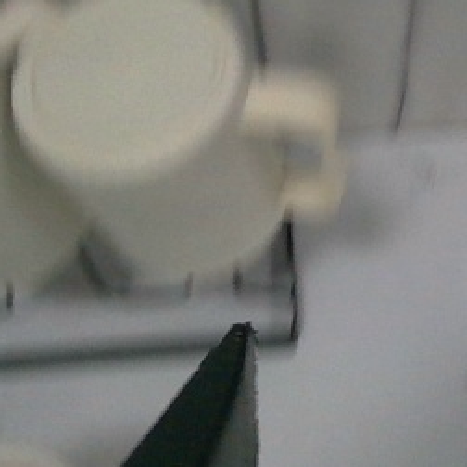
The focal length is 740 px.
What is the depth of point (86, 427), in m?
0.325
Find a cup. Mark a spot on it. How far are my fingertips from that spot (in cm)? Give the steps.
Where the fingertips would meet: at (378, 334), depth ~ 10.0 cm
Cup: at (143, 108), depth ~ 23.5 cm
Ahead = object depth - fingertip depth = 23.5 - 10.0 = 13.5 cm
Right of the fingertips ~ -6.4 cm
Down from the fingertips ~ -4.2 cm
Total distance = sqrt(ahead**2 + right**2 + down**2) = sqrt(13.5**2 + (-6.4)**2 + (-4.2)**2) = 15.5 cm
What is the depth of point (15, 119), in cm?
23.8
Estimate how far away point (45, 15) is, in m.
0.268
